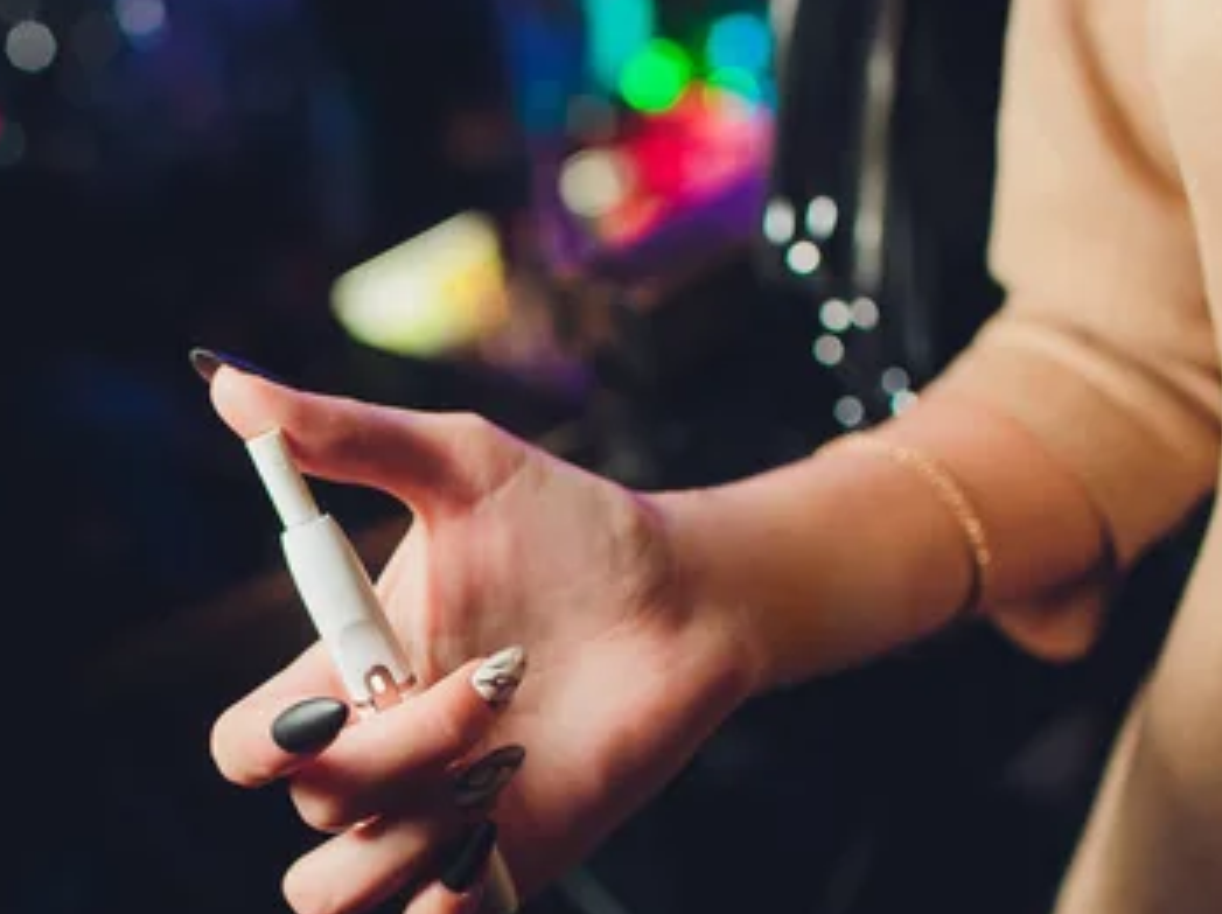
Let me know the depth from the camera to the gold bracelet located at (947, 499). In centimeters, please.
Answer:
43.8 centimeters
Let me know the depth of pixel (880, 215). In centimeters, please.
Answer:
59.7 centimeters
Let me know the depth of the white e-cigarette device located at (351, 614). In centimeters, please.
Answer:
36.3 centimeters
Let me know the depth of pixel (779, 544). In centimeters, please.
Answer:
42.5 centimeters
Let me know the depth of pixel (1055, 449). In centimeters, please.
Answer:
44.4 centimeters
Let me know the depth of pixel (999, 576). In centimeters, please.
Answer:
44.6 centimeters
